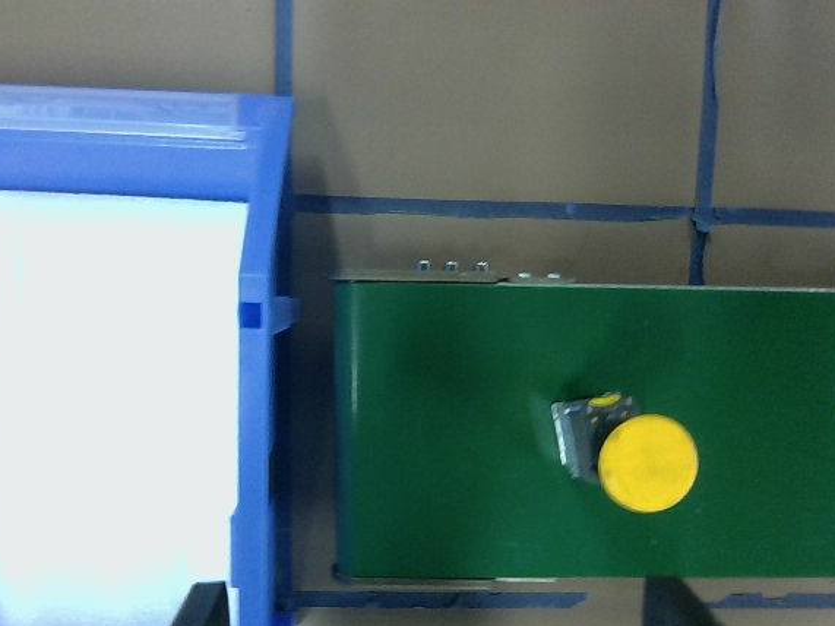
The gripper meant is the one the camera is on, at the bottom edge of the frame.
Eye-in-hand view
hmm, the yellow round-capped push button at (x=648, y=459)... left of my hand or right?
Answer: Right.
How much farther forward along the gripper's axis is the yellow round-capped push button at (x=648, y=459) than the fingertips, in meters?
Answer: 0.119 m.
